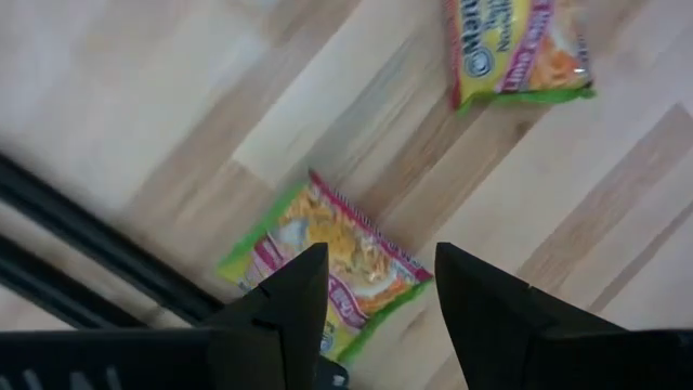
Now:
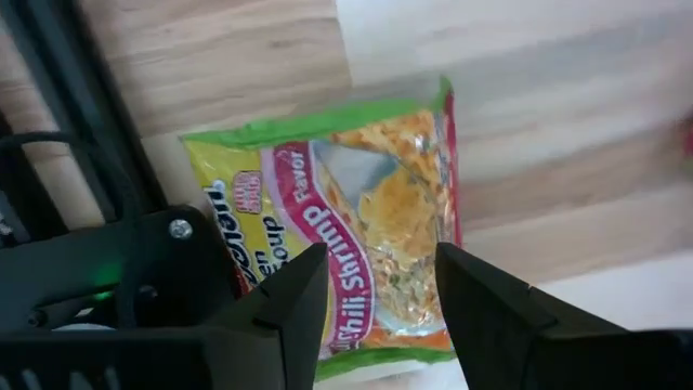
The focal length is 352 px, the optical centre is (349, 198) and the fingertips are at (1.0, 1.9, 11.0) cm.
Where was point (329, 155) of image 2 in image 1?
[278, 234]
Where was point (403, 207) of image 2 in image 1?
[323, 235]
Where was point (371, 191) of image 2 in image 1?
[304, 237]
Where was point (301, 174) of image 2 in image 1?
[272, 252]
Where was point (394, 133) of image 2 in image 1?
[297, 206]
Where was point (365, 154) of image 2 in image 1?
[291, 224]
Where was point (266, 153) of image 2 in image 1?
[252, 252]
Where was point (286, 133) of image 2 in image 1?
[254, 238]
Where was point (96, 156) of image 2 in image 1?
[182, 305]
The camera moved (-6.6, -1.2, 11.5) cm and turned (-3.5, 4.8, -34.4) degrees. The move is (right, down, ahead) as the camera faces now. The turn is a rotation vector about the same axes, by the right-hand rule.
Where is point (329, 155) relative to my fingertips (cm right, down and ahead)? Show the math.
Match in image 1: (278, 234)
Lens distortion: small
Without the rotation = (278, 234) rotated by (3.5, -4.8, 34.4) degrees = (247, 158)
Parallax in x = 247 - 329 = -82 px
Pixels from centre = 247 - 349 = -102 px
Depth = (focal length * move right - pixels from centre * move ahead) / parallax = (352 * (-6.6) - (-102) * 11.5) / (-82) = (-2323.2 - (-1173)) / (-82) = -1150.2 / (-82) = 14.0 cm
Right of the camera = (x - centre x) * depth / focal length = (329 - 349) * 14.0 / 352 = -0.8 cm
Down from the camera = (y - centre y) * depth / focal length = (155 - 198) * 14.0 / 352 = -1.7 cm
Offset = (right, down, depth) - fingertips = (-0.8, -1.7, 14.0) - (1.0, 1.9, 11.0) = (-1.8, -3.6, 3.0) cm
Would the fingertips close on that exact spot? no
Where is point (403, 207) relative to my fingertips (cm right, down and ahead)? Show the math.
Match in image 1: (323, 235)
Lens distortion: small
Without the rotation = (323, 235) rotated by (3.5, -4.8, 34.4) degrees = (285, 185)
Parallax in x = 285 - 403 = -118 px
Pixels from centre = 285 - 349 = -64 px
Depth = (focal length * move right - pixels from centre * move ahead) / parallax = (352 * (-6.6) - (-64) * 11.5) / (-118) = (-2323.2 - (-736)) / (-118) = -1587.2 / (-118) = 13.5 cm
Right of the camera = (x - centre x) * depth / focal length = (403 - 349) * 13.5 / 352 = 2.1 cm
Down from the camera = (y - centre y) * depth / focal length = (207 - 198) * 13.5 / 352 = 0.3 cm
Offset = (right, down, depth) - fingertips = (2.1, 0.3, 13.5) - (1.0, 1.9, 11.0) = (1.1, -1.6, 2.5) cm
Would the fingertips close on that exact spot? no
